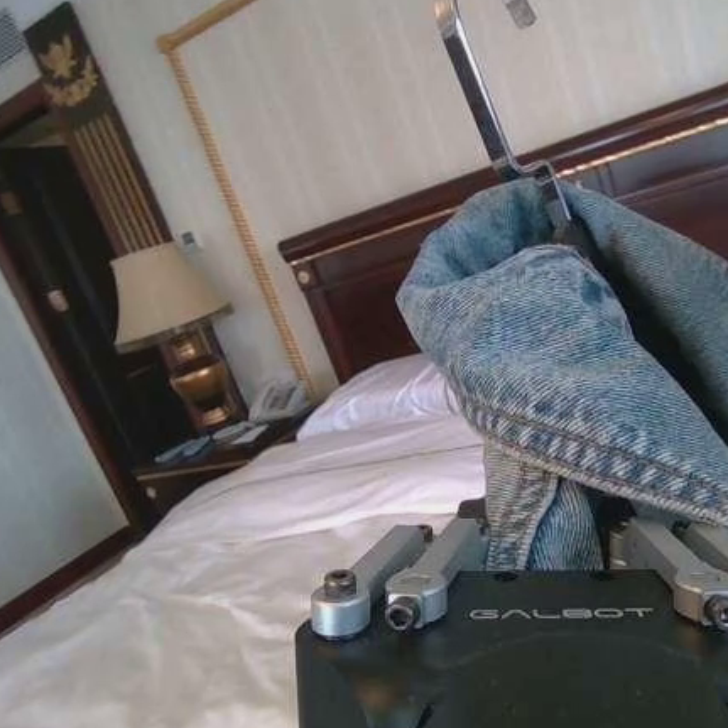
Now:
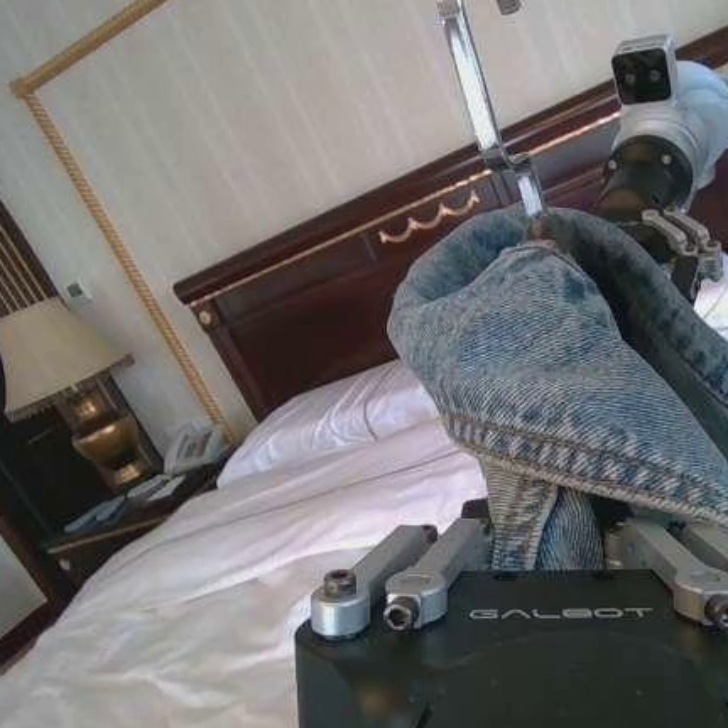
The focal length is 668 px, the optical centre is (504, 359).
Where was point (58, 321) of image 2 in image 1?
[170, 266]
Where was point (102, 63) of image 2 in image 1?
[239, 25]
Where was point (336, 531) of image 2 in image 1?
[412, 494]
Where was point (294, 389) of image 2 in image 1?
[379, 356]
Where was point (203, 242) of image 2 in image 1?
[311, 204]
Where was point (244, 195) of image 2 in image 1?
[354, 163]
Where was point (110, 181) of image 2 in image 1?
[233, 138]
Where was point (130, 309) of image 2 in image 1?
[236, 262]
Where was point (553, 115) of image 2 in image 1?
[669, 112]
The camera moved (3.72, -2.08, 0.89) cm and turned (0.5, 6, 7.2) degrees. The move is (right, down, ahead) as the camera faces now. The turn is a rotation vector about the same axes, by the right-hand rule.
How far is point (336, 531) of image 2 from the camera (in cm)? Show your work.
Match in image 1: (412, 494)
Lens distortion: small
Without the rotation = (412, 494) rotated by (-0.5, -6, -7.2) degrees = (358, 518)
Shift in x = 358 - 336 = 22 px
Pixels from centre = 358 - 504 = -146 px
Depth = (focal length * move right - pixels from centre * move ahead) / shift = (668 * 3.72 - (-146) * 0.89) / 22 = (2484.96 - (-129.94)) / 22 = 2614.9 / 22 = 118.9 cm
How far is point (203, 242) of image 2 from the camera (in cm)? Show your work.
Match in image 1: (311, 204)
Lens distortion: small
Without the rotation = (311, 204) rotated by (-0.5, -6, -7.2) degrees = (215, 235)
Shift in x = 215 - 203 = 12 px
Pixels from centre = 215 - 504 = -289 px
Depth = (focal length * move right - pixels from centre * move ahead) / shift = (668 * 3.72 - (-289) * 0.89) / 12 = (2484.96 - (-257.21)) / 12 = 2742.17 / 12 = 228.5 cm
